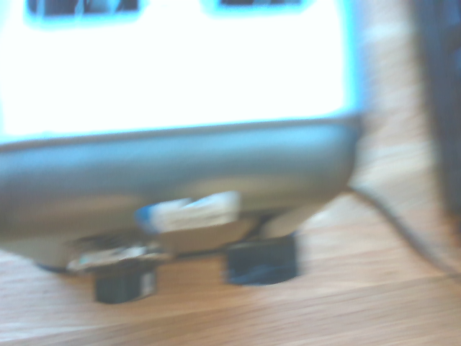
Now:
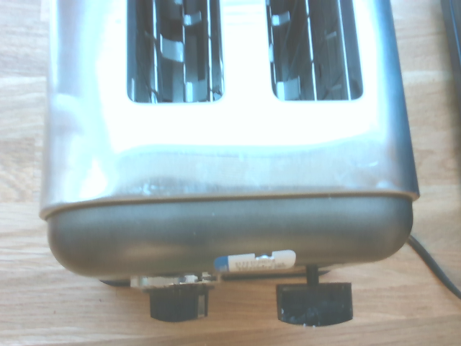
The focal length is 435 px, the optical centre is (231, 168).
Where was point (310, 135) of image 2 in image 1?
[241, 58]
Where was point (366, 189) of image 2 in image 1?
[307, 117]
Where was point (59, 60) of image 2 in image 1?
out of view
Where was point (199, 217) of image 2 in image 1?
[114, 159]
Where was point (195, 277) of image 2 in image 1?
[138, 250]
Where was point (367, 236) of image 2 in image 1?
[313, 171]
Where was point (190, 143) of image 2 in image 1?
[98, 73]
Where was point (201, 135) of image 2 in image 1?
[111, 64]
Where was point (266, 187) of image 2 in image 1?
[192, 119]
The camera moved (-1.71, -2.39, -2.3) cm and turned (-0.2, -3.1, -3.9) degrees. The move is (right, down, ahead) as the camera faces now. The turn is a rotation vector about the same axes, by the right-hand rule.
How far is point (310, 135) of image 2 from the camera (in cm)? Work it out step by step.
In image 1: (241, 58)
Lens distortion: small
With the camera's turn undone = (241, 58) rotated by (0.2, 3.1, 3.9) degrees = (272, 58)
Shift in y = 58 - 135 = -77 px
Pixels from centre = 58 - 168 = -110 px
Depth = (focal length * move down - pixels from centre * move ahead) / shift = (435 * (-2.39) - (-110) * (-2.3)) / (-77) = (-1039.65 - 253) / (-77) = -1292.65 / (-77) = 16.8 cm
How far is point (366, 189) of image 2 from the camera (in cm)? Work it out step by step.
In image 1: (307, 117)
Lens distortion: small
With the camera's turn undone = (307, 117) rotated by (0.2, 3.1, 3.9) degrees = (335, 121)
Shift in y = 121 - 189 = -68 px
Pixels from centre = 121 - 168 = -47 px
Depth = (focal length * move down - pixels from centre * move ahead) / shift = (435 * (-2.39) - (-47) * (-2.3)) / (-68) = (-1039.65 - 108.1) / (-68) = -1147.75 / (-68) = 16.9 cm
